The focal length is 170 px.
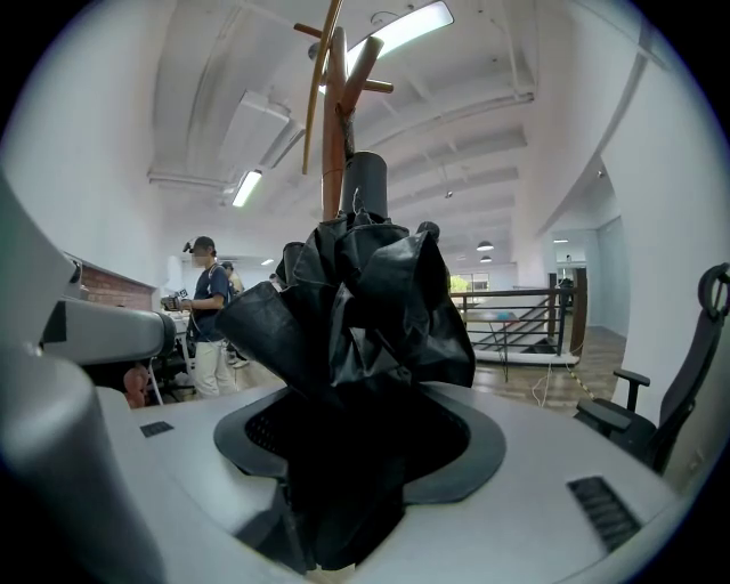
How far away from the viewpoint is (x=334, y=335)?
2.89 inches

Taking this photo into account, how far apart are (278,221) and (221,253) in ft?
5.125

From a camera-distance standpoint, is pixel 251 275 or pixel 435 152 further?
pixel 251 275

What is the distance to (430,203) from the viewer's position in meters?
3.833

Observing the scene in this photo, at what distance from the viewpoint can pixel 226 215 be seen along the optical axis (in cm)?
304.6

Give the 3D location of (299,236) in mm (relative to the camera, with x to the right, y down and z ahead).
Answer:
(-1664, -1398, 4149)

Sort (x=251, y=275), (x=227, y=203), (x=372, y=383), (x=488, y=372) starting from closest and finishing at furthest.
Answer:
(x=372, y=383) < (x=488, y=372) < (x=227, y=203) < (x=251, y=275)

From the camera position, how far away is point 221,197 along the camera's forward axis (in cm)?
213.0

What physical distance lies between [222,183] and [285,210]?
6.824 feet

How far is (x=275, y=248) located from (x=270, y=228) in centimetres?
49.6

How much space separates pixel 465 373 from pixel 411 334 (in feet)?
0.159

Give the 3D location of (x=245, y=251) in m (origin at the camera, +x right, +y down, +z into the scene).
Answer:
(-2.822, -0.947, 3.583)

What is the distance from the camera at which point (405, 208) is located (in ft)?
13.574

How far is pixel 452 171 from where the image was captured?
2759mm

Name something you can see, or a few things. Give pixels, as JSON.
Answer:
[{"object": "bunched fabric", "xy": [356, 307]}]

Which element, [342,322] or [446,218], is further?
[446,218]

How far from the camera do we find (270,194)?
10.154ft

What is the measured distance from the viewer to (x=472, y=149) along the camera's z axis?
7.079 feet
